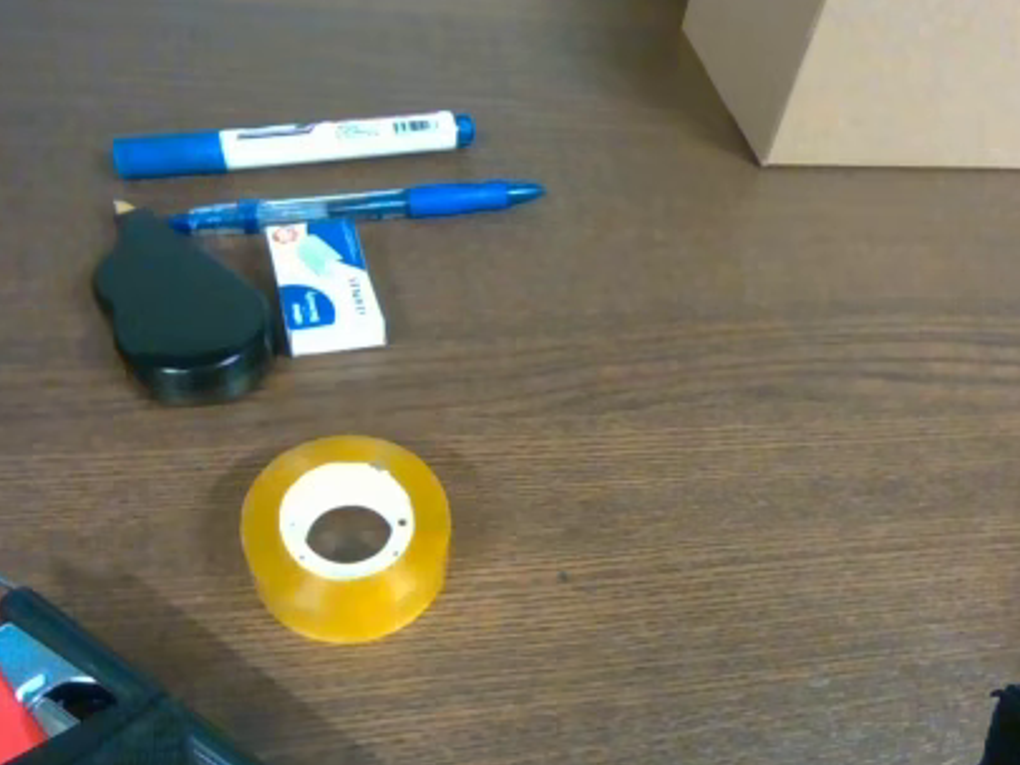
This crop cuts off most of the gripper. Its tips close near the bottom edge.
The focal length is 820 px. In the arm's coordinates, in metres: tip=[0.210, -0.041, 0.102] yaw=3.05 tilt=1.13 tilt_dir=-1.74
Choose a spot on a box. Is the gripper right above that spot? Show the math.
Box: pixel (875, 76)
Where the gripper would land: below the image
Gap right in the image ≈ 0.132 m
Gap up in the image ≈ 0.318 m
Image right, in the arm's axes = (cos(yaw), sin(yaw)) = (cos(3.05), sin(3.05)) = (-0.996, 0.091)
Image up, in the arm's axes = (-sin(yaw), cos(yaw)) = (-0.091, -0.996)
Move = gap right · image right + gap up · image up = 0.132 · (-0.996, 0.091) + 0.318 · (-0.091, -0.996) = (-0.160, -0.305) m
Goal = tip + move = (0.210, -0.041) + (-0.160, -0.305) = (0.050, -0.346) m
Distance to move = √((-0.160)² + (-0.305)²) = 0.344 m
Lined up (within 0.02 m)? 0.344 ≥ 0.02, so no
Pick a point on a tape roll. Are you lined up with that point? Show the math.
Tape roll: pixel (341, 602)
Where the gripper would land: below the image
Gap right in the image ≈ -0.049 m
Gap up in the image ≈ 0.063 m
Image right, in the arm's axes = (cos(yaw), sin(yaw)) = (cos(3.05), sin(3.05)) = (-0.996, 0.091)
Image up, in the arm's axes = (-sin(yaw), cos(yaw)) = (-0.091, -0.996)
Move = gap right · image right + gap up · image up = -0.049 · (-0.996, 0.091) + 0.063 · (-0.091, -0.996) = (0.043, -0.067) m
Goal = tip + move = (0.210, -0.041) + (0.043, -0.067) = (0.253, -0.108) m
Distance to move = √(0.043² + (-0.067)²) = 0.080 m
Lined up (within 0.02 m)? 0.080 ≥ 0.02, so no
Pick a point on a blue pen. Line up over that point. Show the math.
Blue pen: pixel (454, 200)
Where the gripper would land: below the image
Gap right in the image ≈ -0.041 m
Gap up in the image ≈ 0.240 m
Image right, in the arm's axes = (cos(yaw), sin(yaw)) = (cos(3.05), sin(3.05)) = (-0.996, 0.091)
Image up, in the arm's axes = (-sin(yaw), cos(yaw)) = (-0.091, -0.996)
Move = gap right · image right + gap up · image up = -0.041 · (-0.996, 0.091) + 0.240 · (-0.091, -0.996) = (0.019, -0.243) m
Goal = tip + move = (0.210, -0.041) + (0.019, -0.243) = (0.229, -0.284) m
Distance to move = √(0.019² + (-0.243)²) = 0.244 m
Lined up before the move (within 0.02 m)? 0.244 ≥ 0.02, so no
